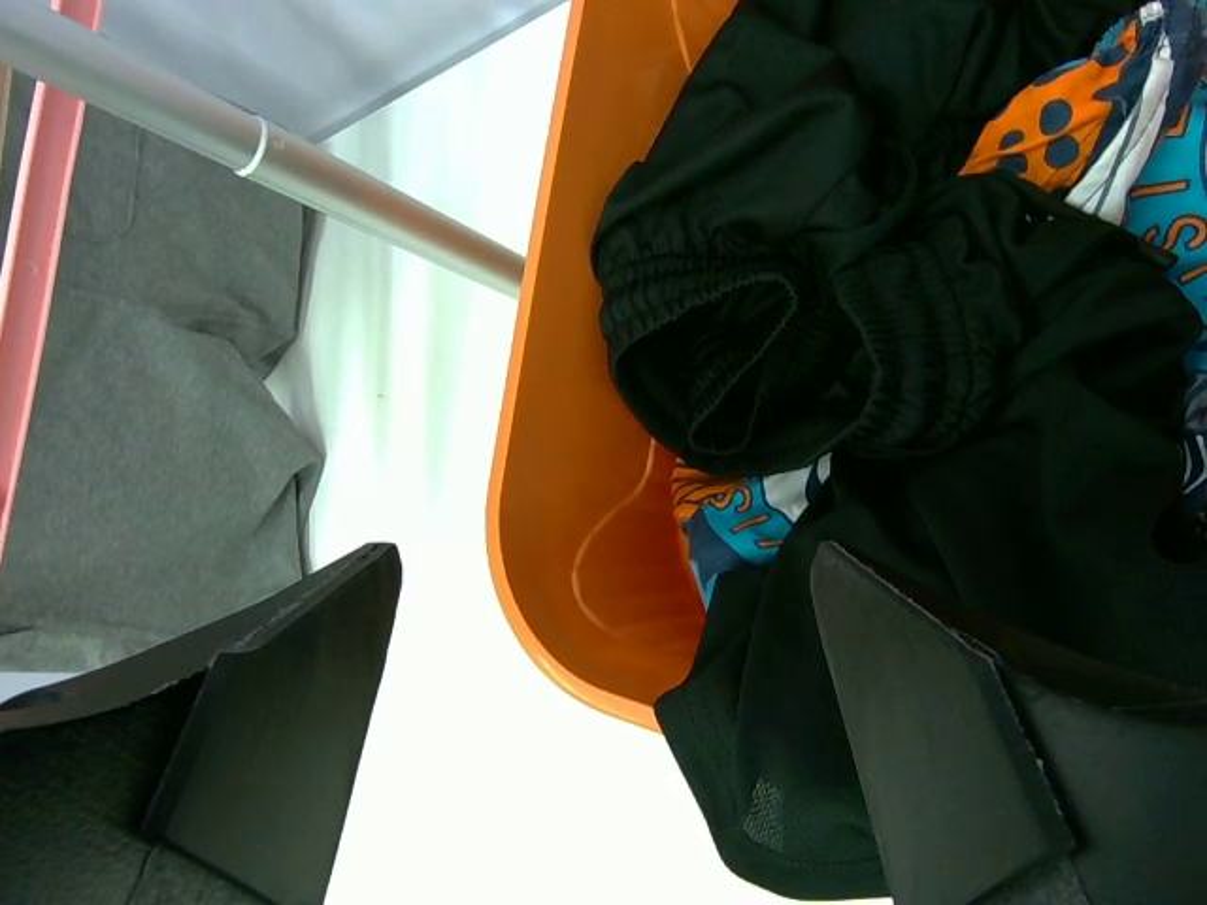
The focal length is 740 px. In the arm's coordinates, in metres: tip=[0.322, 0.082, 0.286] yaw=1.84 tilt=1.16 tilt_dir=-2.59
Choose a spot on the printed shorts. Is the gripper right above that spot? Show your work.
Printed shorts: pixel (1057, 132)
Going straight down, the gripper lands at: (899, 591)
Offset right in the picture ~ 0.093 m
Offset up in the picture ~ 0.166 m
Picture right, in the arm's axes = (cos(yaw), sin(yaw)) = (cos(1.84), sin(1.84)) = (-0.266, 0.964)
Picture up, in the arm's axes = (-sin(yaw), cos(yaw)) = (-0.964, -0.266)
Move = offset right * picture right + offset up * picture up = 0.093 * (-0.266, 0.964) + 0.166 * (-0.964, -0.266) = (-0.185, 0.045) m
Goal = tip + move = (0.322, 0.082) + (-0.185, 0.045) = (0.137, 0.127) m
Length of the move = sqrt((-0.185)**2 + 0.045**2) = 0.190 m
Lined up (within 0.02 m)? 0.190 >= 0.02, so no
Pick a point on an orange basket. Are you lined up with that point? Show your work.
Orange basket: pixel (547, 378)
Going straight down, the gripper lands at: (899, 591)
Offset right in the picture ~ -0.107 m
Offset up in the picture ~ 0.090 m
Picture right, in the arm's axes = (cos(yaw), sin(yaw)) = (cos(1.84), sin(1.84)) = (-0.266, 0.964)
Picture up, in the arm's axes = (-sin(yaw), cos(yaw)) = (-0.964, -0.266)
Move = offset right * picture right + offset up * picture up = -0.107 * (-0.266, 0.964) + 0.090 * (-0.964, -0.266) = (-0.058, -0.127) m
Goal = tip + move = (0.322, 0.082) + (-0.058, -0.127) = (0.264, -0.045) m
Length of the move = sqrt((-0.058)**2 + (-0.127)**2) = 0.140 m
Lined up (within 0.02 m)? 0.140 >= 0.02, so no
